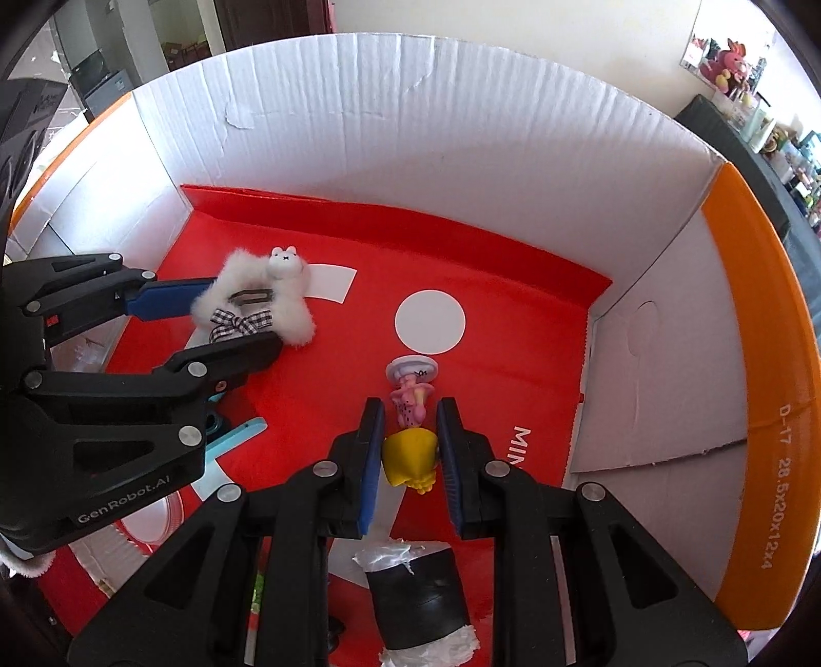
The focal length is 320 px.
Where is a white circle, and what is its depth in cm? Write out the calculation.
Position in the image: (429, 320)
Edges: (394, 322), (465, 322)
Apparent span = 465 - 394 = 71 px
True span: about 3.2 cm
Distance from the camera = focal length * true span / apparent span = 320 * 3.2 / 71 = 14.4 cm
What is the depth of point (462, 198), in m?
0.122
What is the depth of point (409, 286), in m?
0.152
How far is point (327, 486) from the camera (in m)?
0.070
